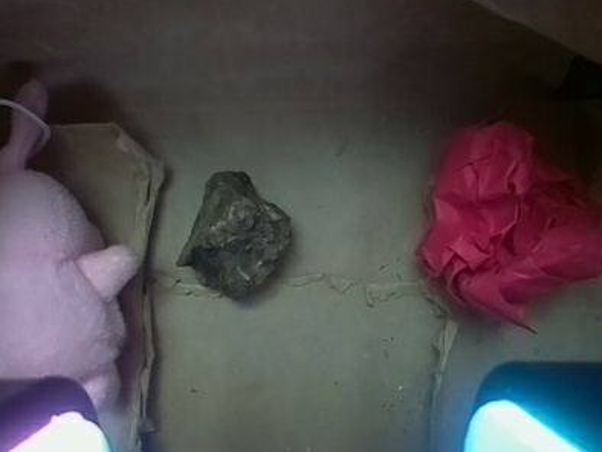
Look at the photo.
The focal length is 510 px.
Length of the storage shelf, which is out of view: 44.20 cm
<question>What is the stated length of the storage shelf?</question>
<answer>The stated length of the storage shelf is 44.20 cm.</answer>
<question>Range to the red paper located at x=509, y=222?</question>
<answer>approximately 138 mm</answer>
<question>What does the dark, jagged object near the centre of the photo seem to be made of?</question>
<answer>It appears to be made of rough stone.</answer>
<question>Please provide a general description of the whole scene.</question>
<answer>The photo shows a dimly lit, brownish surface resembling cardboard, with a dark, rough rock resting on it. A soft pink plush toy lies at the left, and a crumpled piece of red paper lies at the right. Two dark shapes with brightly glowing areas, likely parts of the gripper, appear in the lower corners.</answer>
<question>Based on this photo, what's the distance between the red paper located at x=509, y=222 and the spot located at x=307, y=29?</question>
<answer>approximately 85 mm</answer>
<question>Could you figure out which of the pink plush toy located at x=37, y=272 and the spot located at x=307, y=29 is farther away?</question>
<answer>the spot located at x=307, y=29</answer>
